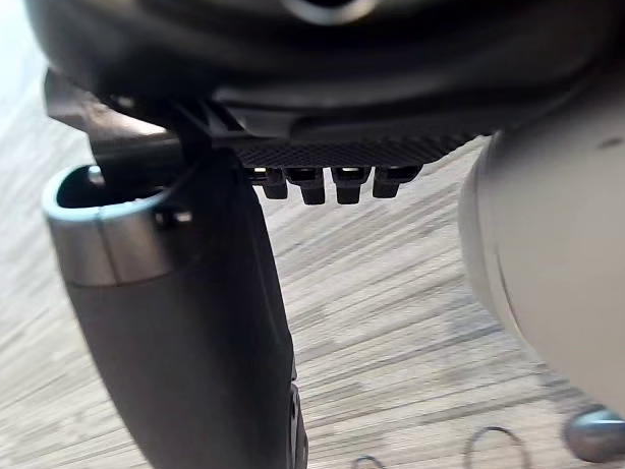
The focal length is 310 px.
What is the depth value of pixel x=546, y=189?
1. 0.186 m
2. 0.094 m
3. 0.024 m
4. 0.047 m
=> 2
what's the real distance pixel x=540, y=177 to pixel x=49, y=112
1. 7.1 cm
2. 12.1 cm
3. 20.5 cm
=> 2
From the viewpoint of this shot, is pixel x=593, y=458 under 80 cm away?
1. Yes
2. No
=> 1
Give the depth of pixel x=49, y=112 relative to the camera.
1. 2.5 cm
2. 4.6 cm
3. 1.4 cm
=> 2
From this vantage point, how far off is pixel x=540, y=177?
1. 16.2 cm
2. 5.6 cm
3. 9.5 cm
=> 3
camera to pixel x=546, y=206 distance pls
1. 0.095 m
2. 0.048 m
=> 1
